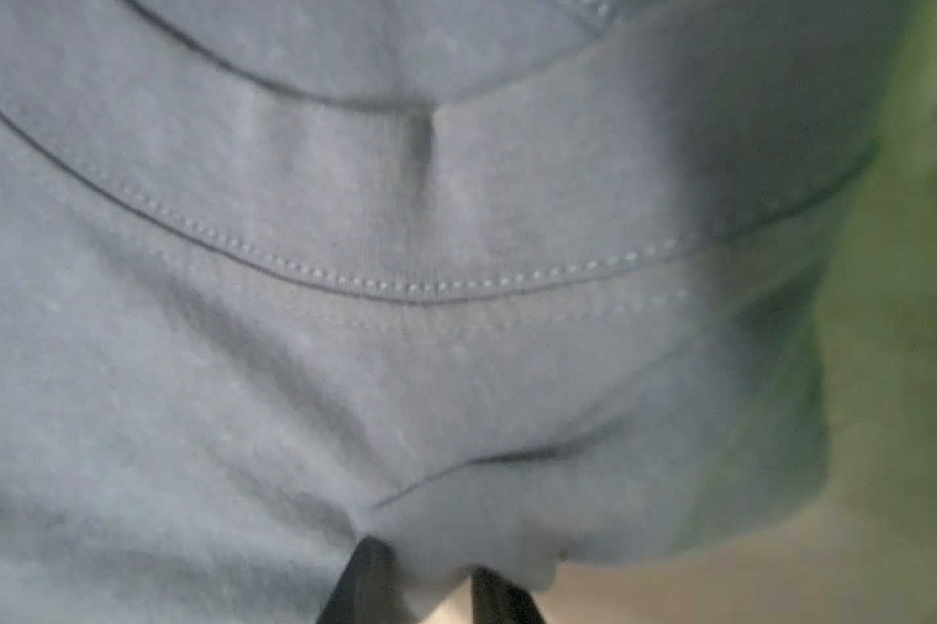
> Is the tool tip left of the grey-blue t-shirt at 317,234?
No.
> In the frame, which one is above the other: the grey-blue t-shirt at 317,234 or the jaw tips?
The grey-blue t-shirt at 317,234.
